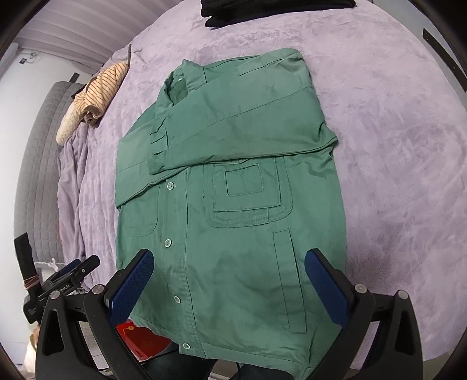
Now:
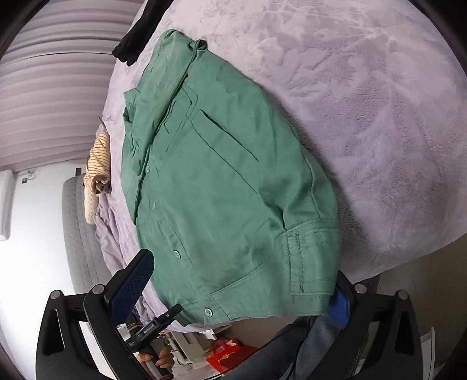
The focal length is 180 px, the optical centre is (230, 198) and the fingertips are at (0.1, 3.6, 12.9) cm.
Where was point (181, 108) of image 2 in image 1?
[261, 185]
